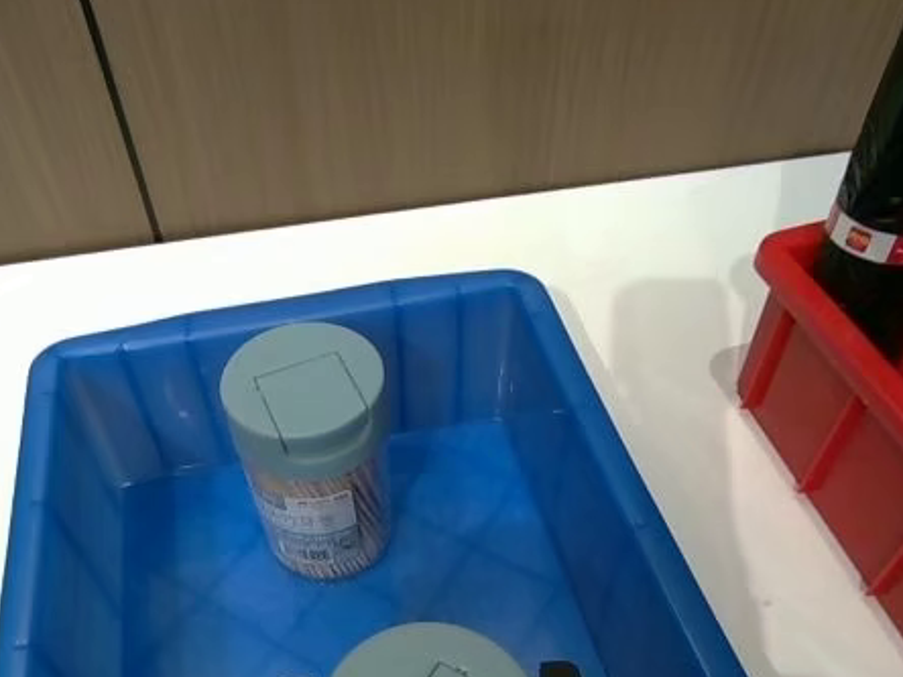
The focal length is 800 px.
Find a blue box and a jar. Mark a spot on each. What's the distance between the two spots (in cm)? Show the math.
Blue box: pixel (153, 625), depth ≈ 26.6 cm
Jar: pixel (302, 391), depth ≈ 21.8 cm
Offset across the image ≈ 9.3 cm
Depth offset = 26.6 - 21.8 = 4.8 cm
Straight-line distance = sqrt(offset across the image^2 + depth offset^2) = sqrt(9.3^2 + 4.8^2) = 10.5 cm
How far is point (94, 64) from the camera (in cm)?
35.7
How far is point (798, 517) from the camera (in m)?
0.298
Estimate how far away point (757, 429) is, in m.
0.327
